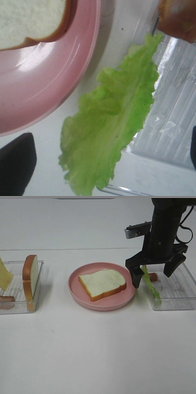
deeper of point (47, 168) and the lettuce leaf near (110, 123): Point (47, 168).
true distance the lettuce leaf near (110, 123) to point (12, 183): 59 mm.
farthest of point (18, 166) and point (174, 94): Point (174, 94).
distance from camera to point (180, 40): 177 mm.
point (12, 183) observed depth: 99 mm.
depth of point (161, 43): 177 mm.
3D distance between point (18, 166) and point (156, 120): 138 mm.
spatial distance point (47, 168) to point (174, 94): 148 mm.
